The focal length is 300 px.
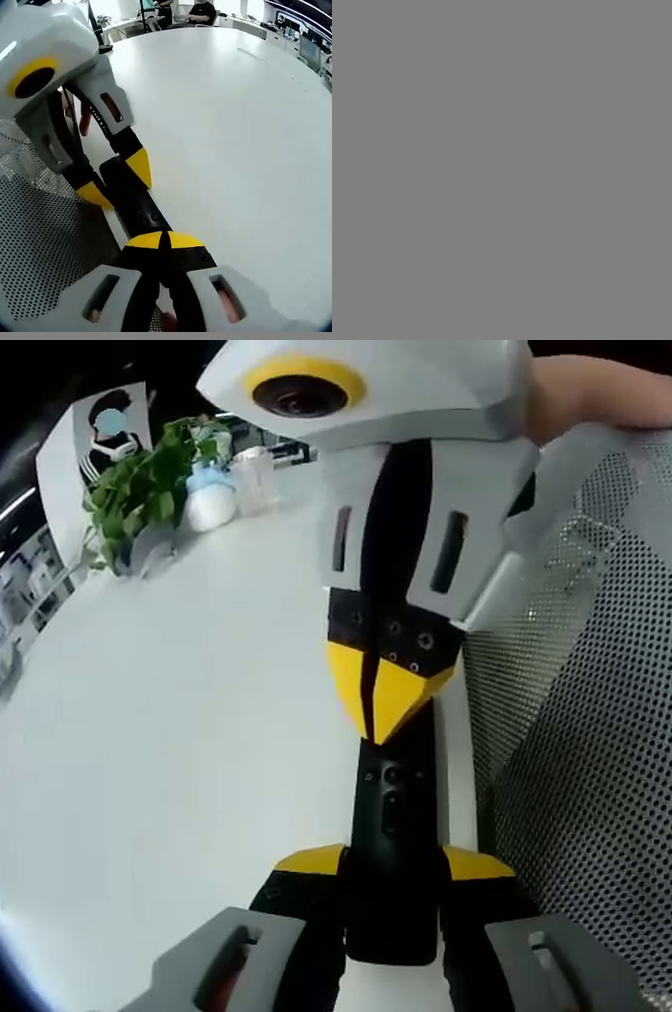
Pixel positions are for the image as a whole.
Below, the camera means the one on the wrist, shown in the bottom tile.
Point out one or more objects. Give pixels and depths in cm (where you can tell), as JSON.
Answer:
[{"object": "slim black remote control", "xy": [393, 823], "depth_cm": 10.8}, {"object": "white bench", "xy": [143, 788]}, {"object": "white bottle", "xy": [209, 497], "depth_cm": 47.4}, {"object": "green potted plant", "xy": [143, 487]}]

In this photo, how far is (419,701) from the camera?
115 mm

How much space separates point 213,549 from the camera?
17.02 inches

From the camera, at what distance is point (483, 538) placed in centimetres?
7.3

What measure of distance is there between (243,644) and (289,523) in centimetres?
30.9

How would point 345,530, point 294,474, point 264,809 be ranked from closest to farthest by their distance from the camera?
point 345,530 < point 264,809 < point 294,474

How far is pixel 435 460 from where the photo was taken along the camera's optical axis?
0.072 metres

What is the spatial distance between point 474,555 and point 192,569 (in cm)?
43.2

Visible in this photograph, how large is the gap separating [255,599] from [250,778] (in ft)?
0.610

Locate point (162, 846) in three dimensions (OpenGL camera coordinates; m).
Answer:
(-0.112, -0.097, -0.135)

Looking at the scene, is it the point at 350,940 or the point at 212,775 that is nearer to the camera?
the point at 350,940

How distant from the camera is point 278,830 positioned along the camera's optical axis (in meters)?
0.135

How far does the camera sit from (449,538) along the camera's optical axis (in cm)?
8.3

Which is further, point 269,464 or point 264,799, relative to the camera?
point 269,464

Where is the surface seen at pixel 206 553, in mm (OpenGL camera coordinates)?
(-222, 201, -427)

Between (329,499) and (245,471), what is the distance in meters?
0.482

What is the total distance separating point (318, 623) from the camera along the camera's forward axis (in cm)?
23.8

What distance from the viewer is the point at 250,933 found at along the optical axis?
4.9cm
